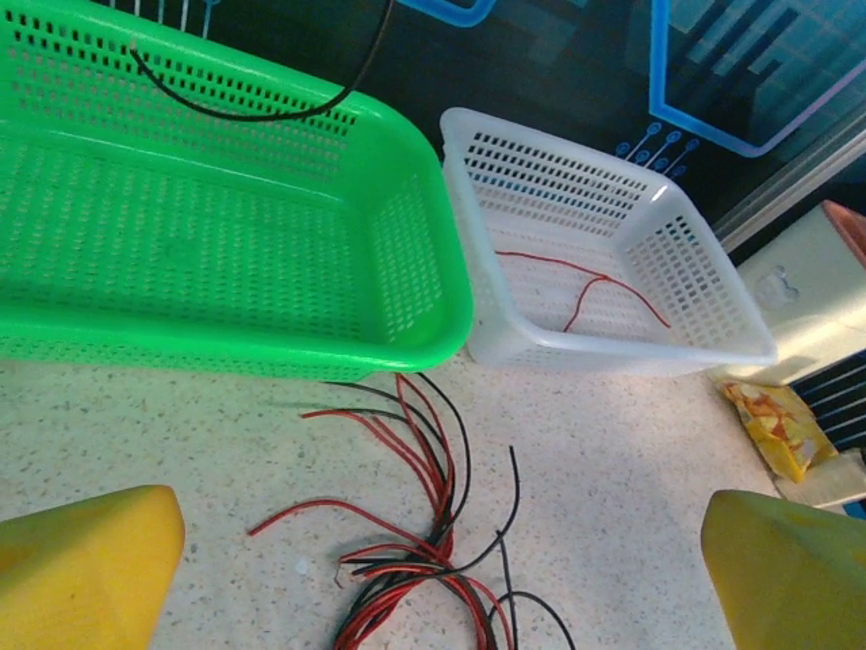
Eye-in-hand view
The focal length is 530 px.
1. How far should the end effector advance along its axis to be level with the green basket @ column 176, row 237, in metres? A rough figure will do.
0.31
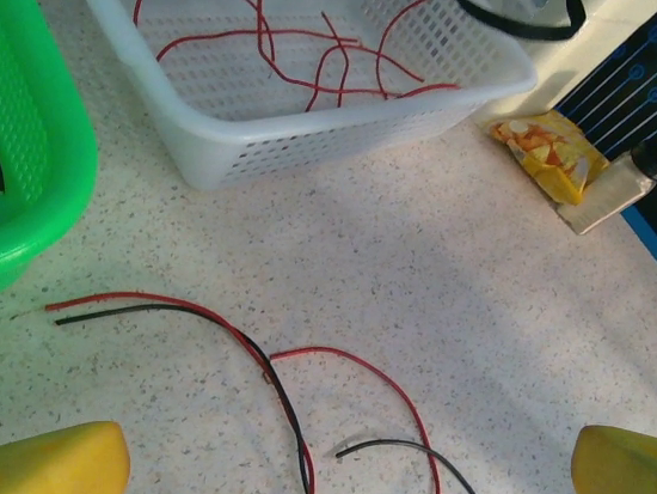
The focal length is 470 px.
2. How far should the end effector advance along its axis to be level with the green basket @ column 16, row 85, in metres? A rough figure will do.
0.19
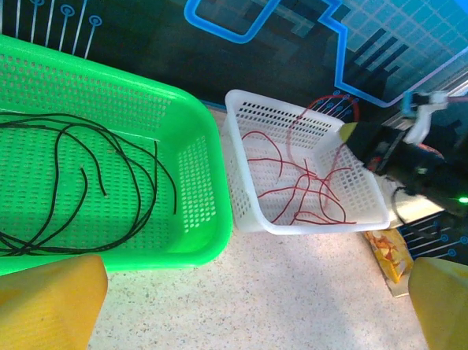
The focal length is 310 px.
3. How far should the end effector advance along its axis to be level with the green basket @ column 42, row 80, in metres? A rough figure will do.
0.32
